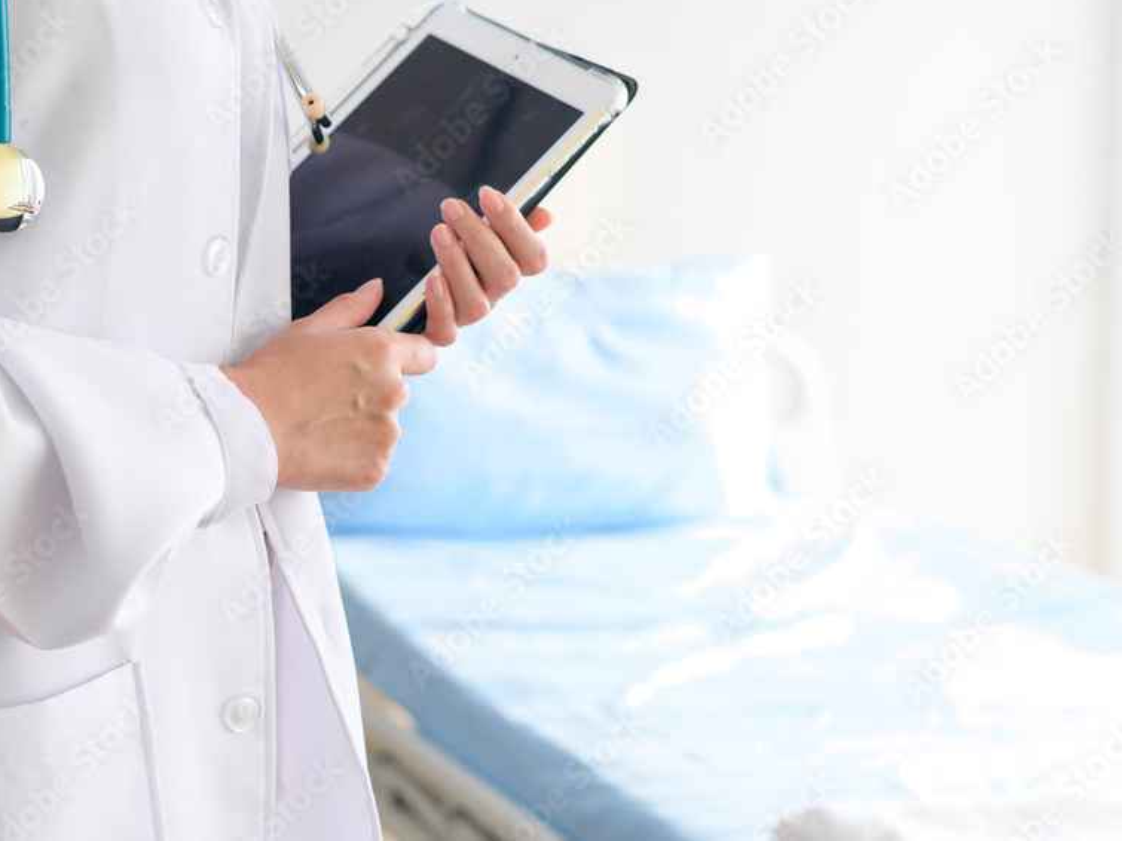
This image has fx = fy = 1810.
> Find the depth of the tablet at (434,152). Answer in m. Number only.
0.862
